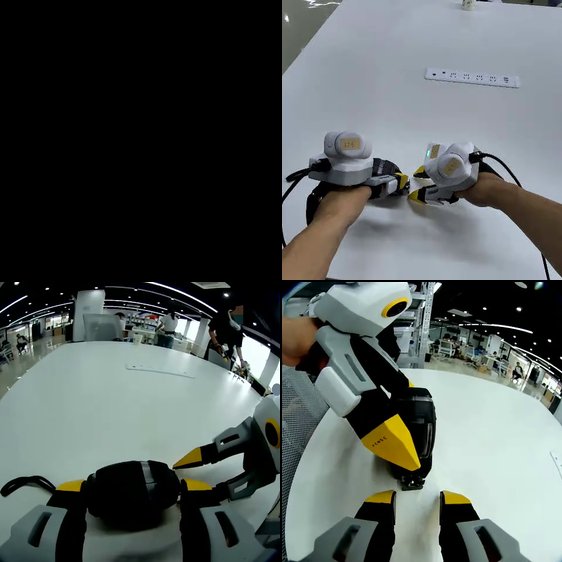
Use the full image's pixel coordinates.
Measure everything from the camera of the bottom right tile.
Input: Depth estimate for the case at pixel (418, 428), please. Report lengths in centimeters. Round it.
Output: Roughly 10 centimeters.
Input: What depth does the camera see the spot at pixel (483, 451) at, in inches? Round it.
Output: Roughly 7 inches.
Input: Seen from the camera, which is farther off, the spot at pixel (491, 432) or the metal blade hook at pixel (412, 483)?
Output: The spot at pixel (491, 432).
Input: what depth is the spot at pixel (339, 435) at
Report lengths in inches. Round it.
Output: Roughly 7 inches.
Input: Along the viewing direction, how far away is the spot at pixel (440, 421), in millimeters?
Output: Roughly 233 millimeters.
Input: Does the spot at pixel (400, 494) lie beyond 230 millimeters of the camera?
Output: No.
